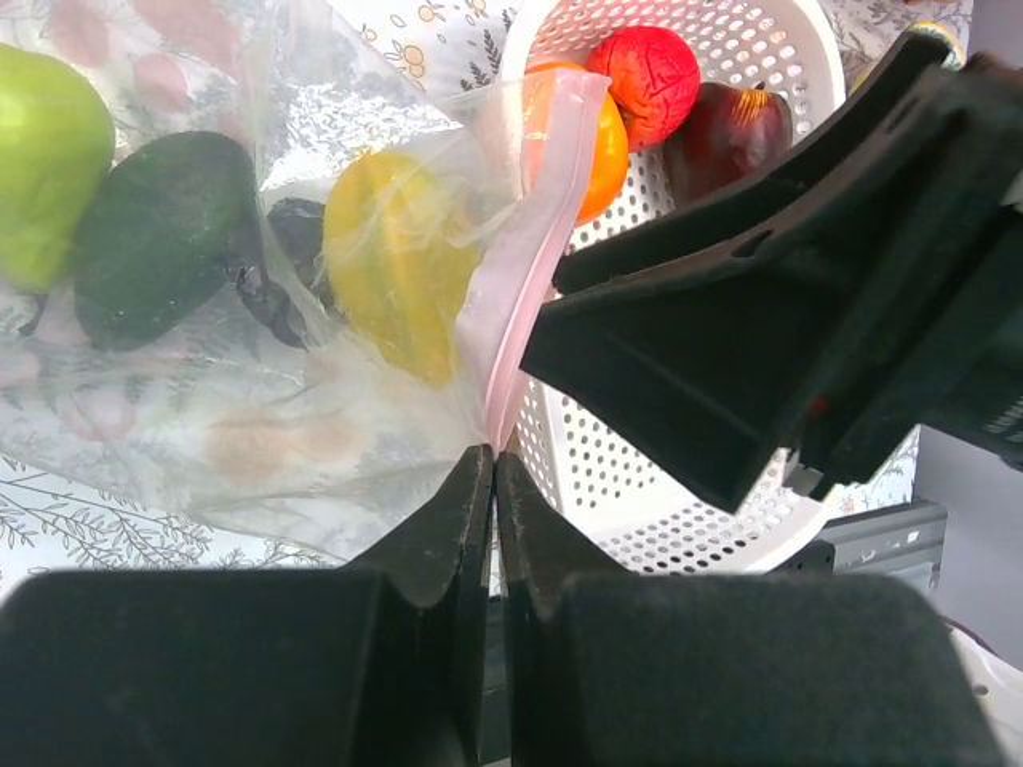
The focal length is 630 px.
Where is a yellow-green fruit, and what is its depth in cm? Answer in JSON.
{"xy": [55, 119], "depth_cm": 23.2}
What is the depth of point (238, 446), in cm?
31.1
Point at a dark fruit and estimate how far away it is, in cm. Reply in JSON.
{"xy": [737, 128], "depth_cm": 36.2}
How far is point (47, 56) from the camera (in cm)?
24.2
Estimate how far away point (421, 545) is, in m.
0.088
